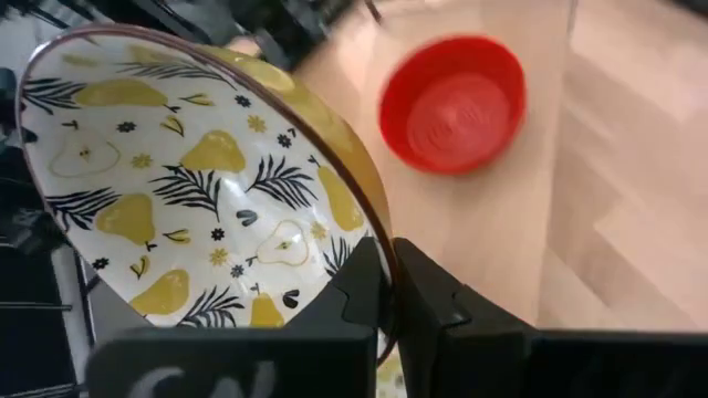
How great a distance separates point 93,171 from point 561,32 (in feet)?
1.25

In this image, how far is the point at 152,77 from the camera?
121mm

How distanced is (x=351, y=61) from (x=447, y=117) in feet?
1.16

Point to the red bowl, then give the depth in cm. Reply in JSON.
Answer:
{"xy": [453, 105], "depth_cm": 33.7}

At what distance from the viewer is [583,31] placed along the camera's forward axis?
455 millimetres

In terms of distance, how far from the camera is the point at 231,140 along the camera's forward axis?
0.14m

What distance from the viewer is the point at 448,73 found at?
337mm

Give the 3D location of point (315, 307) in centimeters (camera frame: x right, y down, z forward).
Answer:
(-0.7, 1.9, 6.4)

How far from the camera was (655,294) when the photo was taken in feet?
1.16

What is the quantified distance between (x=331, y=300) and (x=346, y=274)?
0.039 feet

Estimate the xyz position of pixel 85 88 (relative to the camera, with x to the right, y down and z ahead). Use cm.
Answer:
(-9.1, -3.7, 12.1)

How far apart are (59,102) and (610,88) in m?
0.51

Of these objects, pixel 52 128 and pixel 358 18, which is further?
pixel 358 18

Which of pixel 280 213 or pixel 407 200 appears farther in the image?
pixel 407 200

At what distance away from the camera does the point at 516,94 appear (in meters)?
0.29

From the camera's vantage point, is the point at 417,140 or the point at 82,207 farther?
the point at 417,140

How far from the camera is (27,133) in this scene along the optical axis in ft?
0.41

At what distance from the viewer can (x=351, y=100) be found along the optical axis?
612 mm
